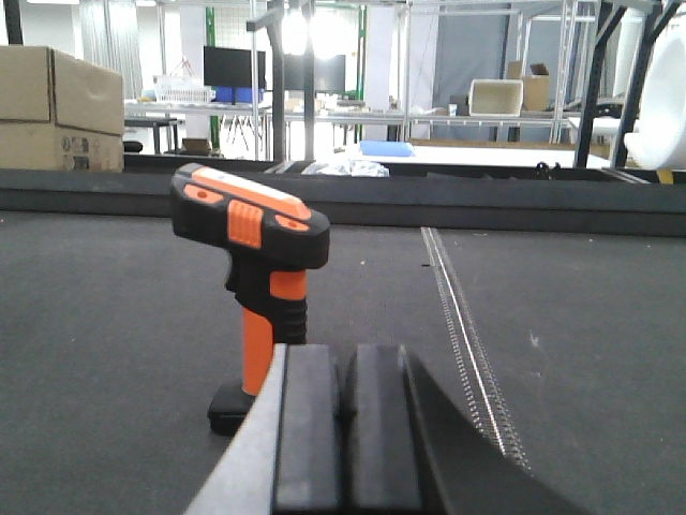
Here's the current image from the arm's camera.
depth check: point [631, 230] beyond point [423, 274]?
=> yes
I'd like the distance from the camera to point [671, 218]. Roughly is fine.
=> about 36 inches
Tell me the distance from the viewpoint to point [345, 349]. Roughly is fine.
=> about 20 inches
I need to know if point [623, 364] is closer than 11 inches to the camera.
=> no
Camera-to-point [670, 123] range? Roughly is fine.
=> about 56 inches
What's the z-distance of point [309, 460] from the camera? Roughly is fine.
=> about 3 inches
